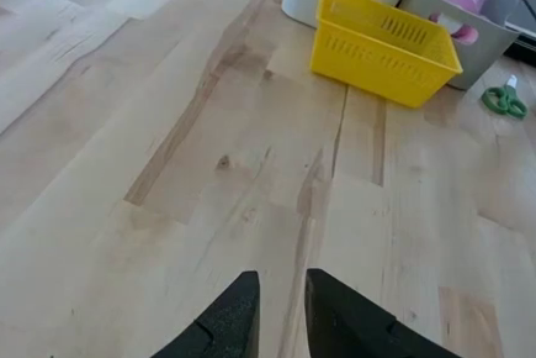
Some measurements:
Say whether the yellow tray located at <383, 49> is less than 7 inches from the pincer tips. nope
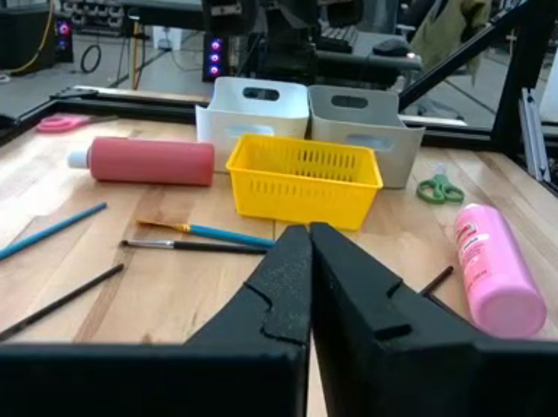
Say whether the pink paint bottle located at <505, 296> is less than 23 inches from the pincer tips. yep
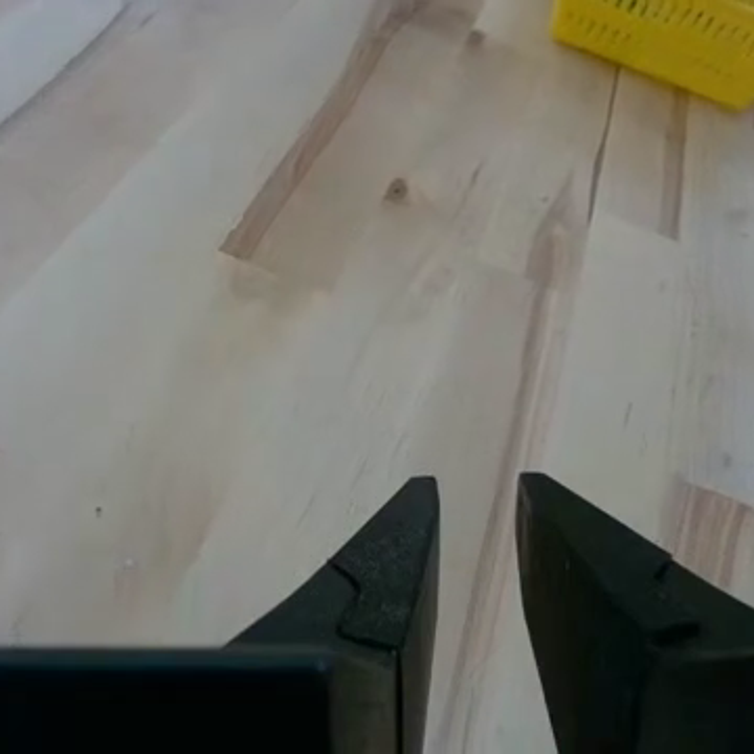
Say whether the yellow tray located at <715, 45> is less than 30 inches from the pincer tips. yep
